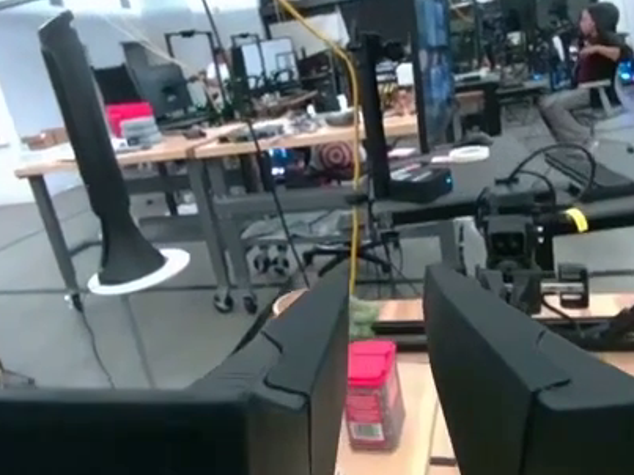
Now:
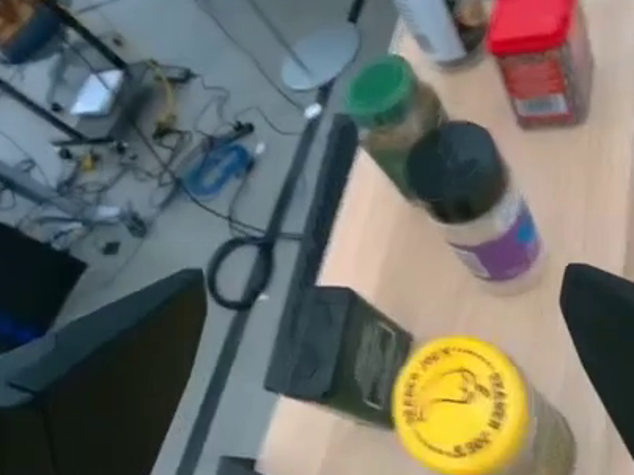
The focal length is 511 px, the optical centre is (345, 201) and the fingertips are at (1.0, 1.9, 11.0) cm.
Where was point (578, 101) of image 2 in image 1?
[391, 432]
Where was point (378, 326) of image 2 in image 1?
out of view
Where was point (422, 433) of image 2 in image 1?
out of view
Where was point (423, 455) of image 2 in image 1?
out of view
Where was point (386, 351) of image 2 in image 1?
out of view
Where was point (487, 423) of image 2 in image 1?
out of view
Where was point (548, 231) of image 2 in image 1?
out of view
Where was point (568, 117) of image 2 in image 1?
[384, 443]
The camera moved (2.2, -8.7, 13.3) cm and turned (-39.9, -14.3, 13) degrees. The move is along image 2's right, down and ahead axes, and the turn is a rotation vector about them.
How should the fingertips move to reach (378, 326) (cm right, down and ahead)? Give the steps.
Same point in image 1: out of view, so can't triangulate
Depth by eye: about 27.6 cm
Right of the camera = (x - centre x) * depth / focal length = (378 - 345) * 27.6 / 511 = 1.8 cm
Down from the camera = (y - centre y) * depth / focal length = (326 - 201) * 27.6 / 511 = 6.8 cm
Offset = (right, down, depth) - fingertips = (1.8, 6.8, 27.6) - (1.0, 1.9, 11.0) = (0.8, 4.9, 16.6) cm
Is that point where the fingertips would close? no
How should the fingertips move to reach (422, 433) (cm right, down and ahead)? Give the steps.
Same point in image 1: out of view, so can't triangulate
Depth by eye: about 17.7 cm
Right of the camera = (x - centre x) * depth / focal length = (422 - 345) * 17.7 / 511 = 2.7 cm
Down from the camera = (y - centre y) * depth / focal length = (433 - 201) * 17.7 / 511 = 8.0 cm
Offset = (right, down, depth) - fingertips = (2.7, 8.0, 17.7) - (1.0, 1.9, 11.0) = (1.7, 6.1, 6.7) cm
Is that point where the fingertips would close? no
